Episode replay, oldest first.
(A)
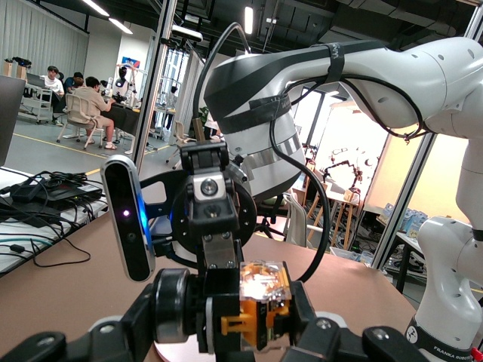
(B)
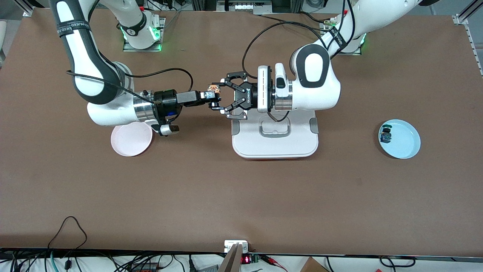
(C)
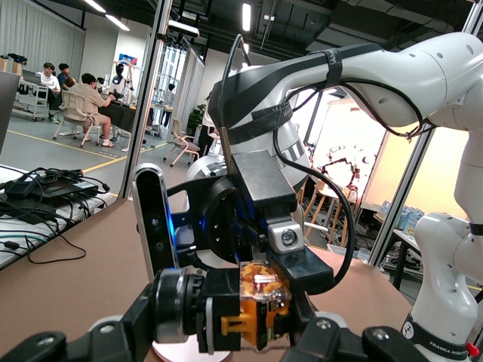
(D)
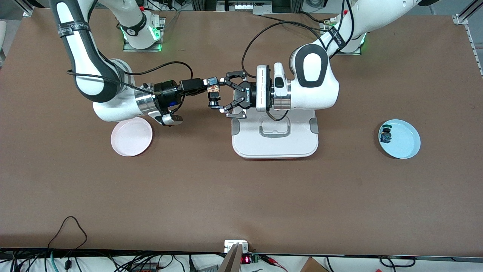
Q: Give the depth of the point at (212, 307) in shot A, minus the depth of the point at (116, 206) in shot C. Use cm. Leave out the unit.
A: -113.9
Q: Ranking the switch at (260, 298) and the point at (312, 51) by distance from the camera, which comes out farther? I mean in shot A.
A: point at (312, 51)
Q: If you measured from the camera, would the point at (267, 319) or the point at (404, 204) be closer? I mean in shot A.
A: point at (267, 319)
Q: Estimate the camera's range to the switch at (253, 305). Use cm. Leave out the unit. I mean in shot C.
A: 12.5
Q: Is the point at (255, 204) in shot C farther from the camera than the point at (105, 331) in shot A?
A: Yes
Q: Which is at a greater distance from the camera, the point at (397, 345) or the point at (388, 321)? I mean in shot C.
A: point at (388, 321)
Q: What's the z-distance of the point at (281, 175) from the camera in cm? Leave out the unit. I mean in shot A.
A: 38.6
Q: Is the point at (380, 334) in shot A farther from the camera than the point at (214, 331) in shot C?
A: No
